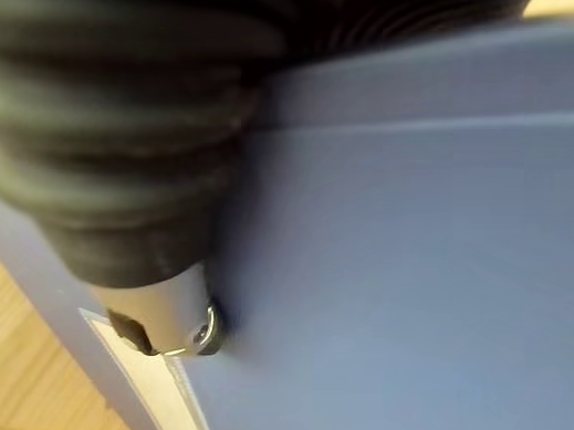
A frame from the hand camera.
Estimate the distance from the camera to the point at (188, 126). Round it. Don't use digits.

Seven centimetres

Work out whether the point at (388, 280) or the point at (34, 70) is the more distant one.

The point at (388, 280)

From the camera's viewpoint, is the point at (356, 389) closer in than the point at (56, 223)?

No

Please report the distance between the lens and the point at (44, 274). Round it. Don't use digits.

Thirteen centimetres

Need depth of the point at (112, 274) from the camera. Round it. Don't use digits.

Eight centimetres

